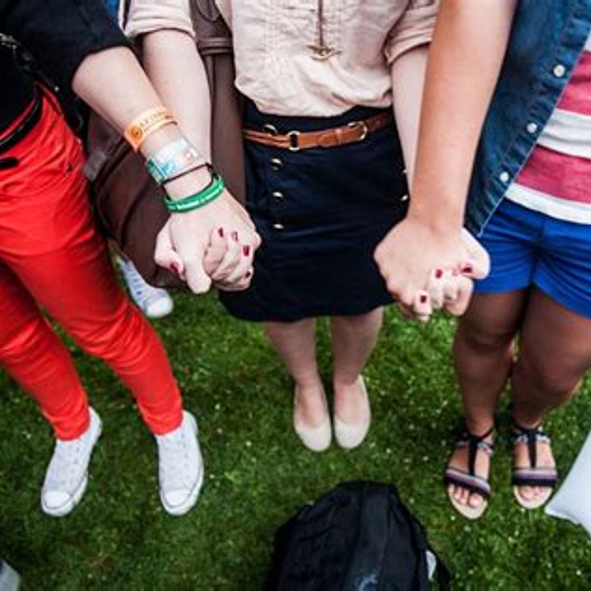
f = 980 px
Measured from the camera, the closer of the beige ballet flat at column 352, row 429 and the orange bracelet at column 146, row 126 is the orange bracelet.
